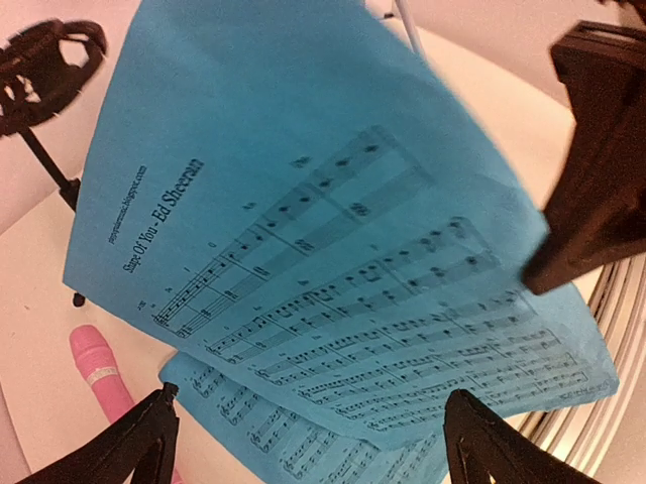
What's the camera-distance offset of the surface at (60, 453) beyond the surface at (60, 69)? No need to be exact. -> Around 14 cm deeper.
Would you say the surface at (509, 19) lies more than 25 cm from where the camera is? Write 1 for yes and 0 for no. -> 1
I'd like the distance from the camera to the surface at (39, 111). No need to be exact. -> It's 12 cm away.
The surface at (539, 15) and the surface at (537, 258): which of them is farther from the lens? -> The surface at (539, 15), by depth.
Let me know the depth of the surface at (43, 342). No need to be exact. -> The camera is 34 cm from the surface at (43, 342).
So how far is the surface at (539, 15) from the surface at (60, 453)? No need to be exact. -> That's roughly 111 cm.
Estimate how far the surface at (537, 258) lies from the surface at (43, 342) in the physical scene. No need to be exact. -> approx 51 cm
